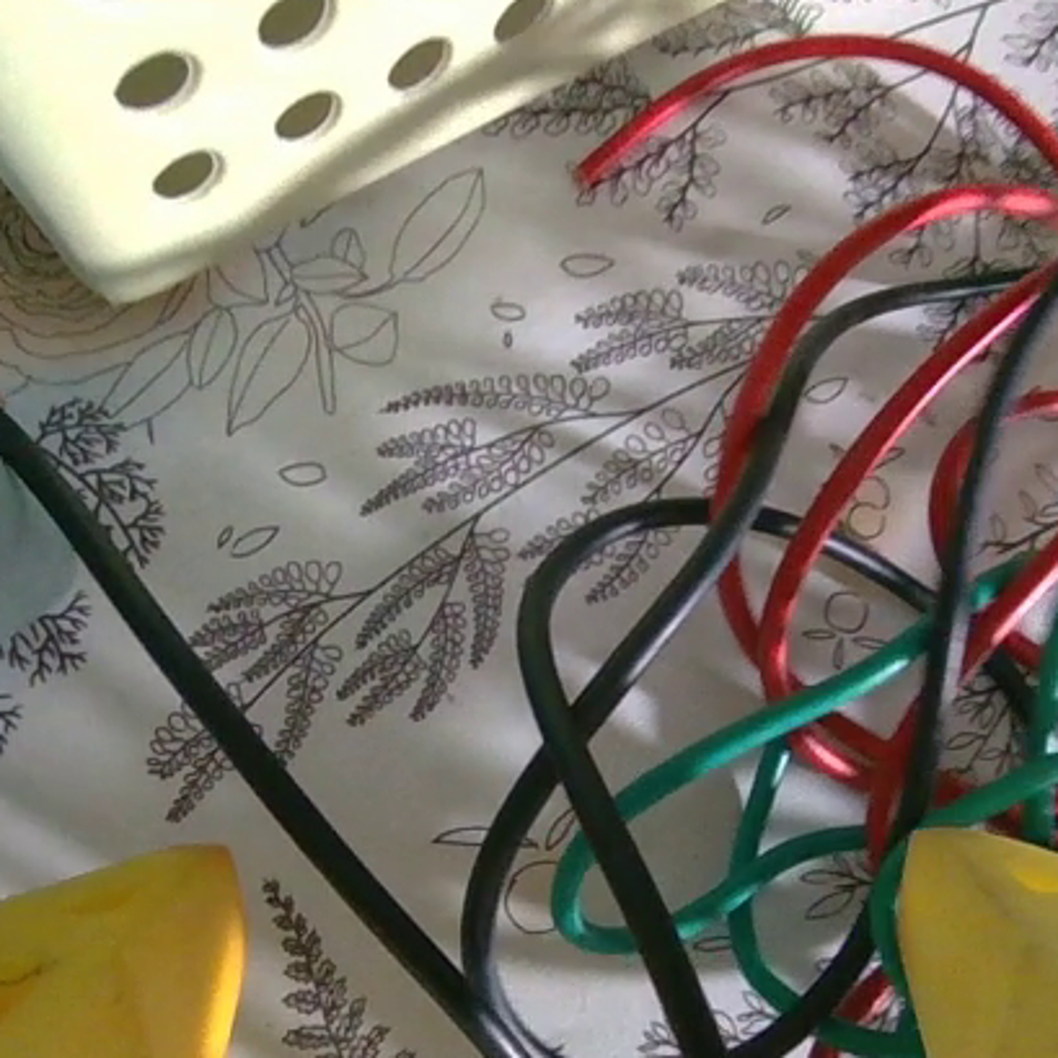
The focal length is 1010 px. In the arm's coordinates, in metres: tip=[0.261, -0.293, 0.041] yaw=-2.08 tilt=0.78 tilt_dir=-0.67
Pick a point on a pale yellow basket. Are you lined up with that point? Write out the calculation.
Pale yellow basket: pixel (177, 73)
Where the gripper would land if it went straight down: (549, 884)
Offset right in the picture ~ -0.039 m
Offset up in the picture ~ 0.073 m
Picture right, in the arm's axes = (cos(yaw), sin(yaw)) = (cos(-2.08), sin(-2.08)) = (-0.487, -0.873)
Picture up, in the arm's axes = (-sin(yaw), cos(yaw)) = (0.873, -0.487)
Move = offset right * picture right + offset up * picture up = -0.039 * (-0.487, -0.873) + 0.073 * (0.873, -0.487) = (0.083, -0.002) m
Goal = tip + move = (0.261, -0.293) + (0.083, -0.002) = (0.344, -0.295) m
Length of the move = sqrt(0.083**2 + (-0.002)**2) = 0.083 m
Lined up (within 0.02 m)? 0.083 >= 0.02, so no
